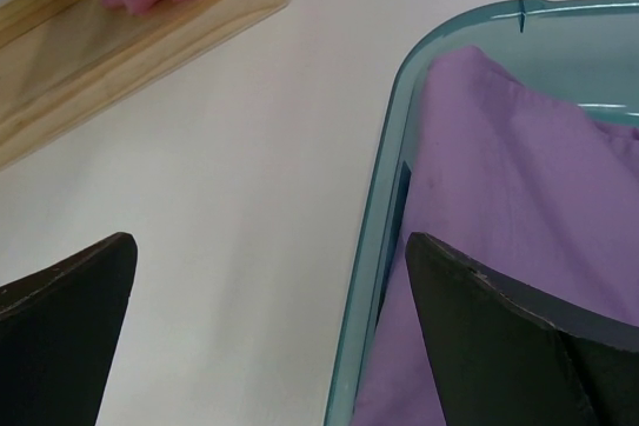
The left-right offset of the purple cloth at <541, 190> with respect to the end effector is 14.5cm right.
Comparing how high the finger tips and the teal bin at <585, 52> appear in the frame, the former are lower.
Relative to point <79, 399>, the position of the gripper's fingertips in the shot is higher.
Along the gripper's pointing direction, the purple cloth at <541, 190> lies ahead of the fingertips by 7.4cm.
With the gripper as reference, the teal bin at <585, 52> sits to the right.
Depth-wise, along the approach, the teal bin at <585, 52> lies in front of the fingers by 17.4cm.
